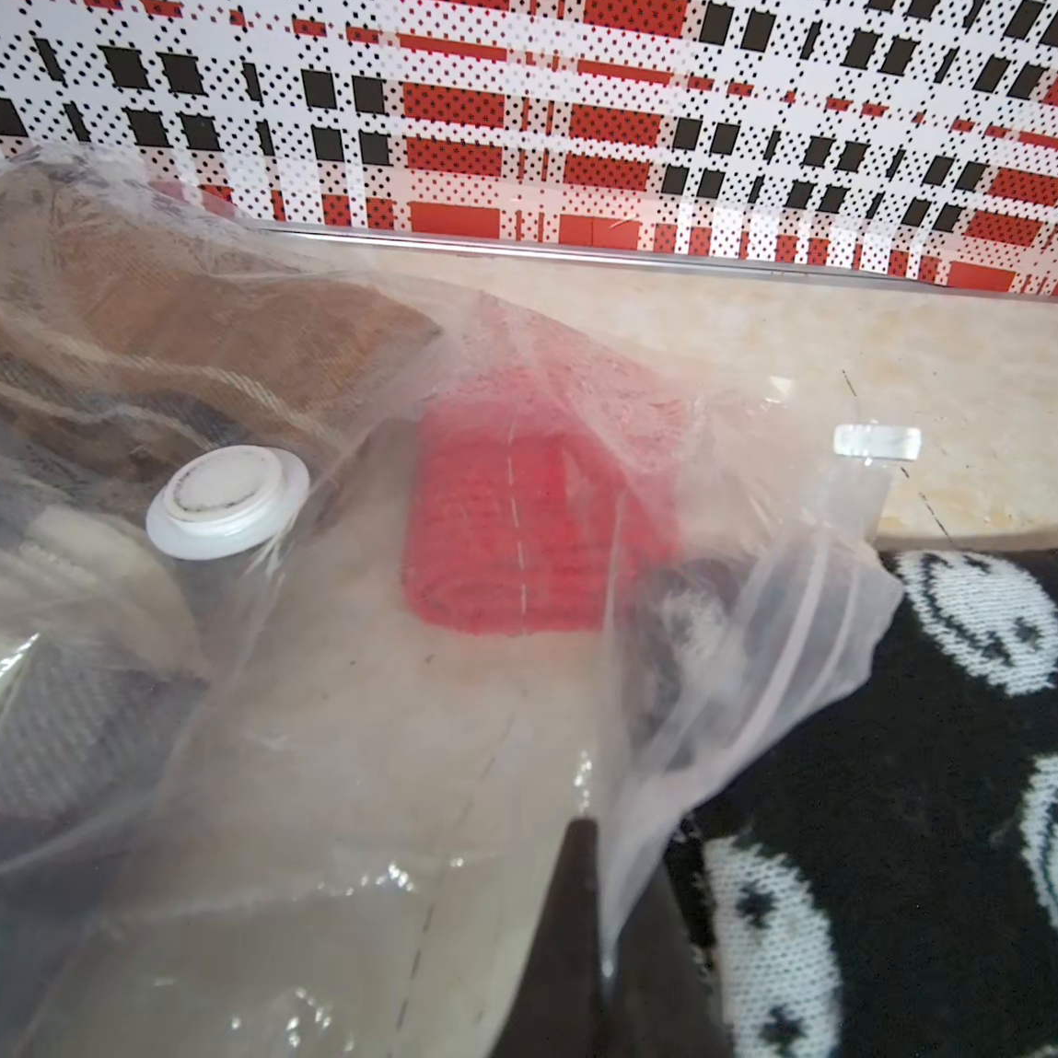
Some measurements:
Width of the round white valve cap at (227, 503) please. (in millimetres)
39 millimetres.
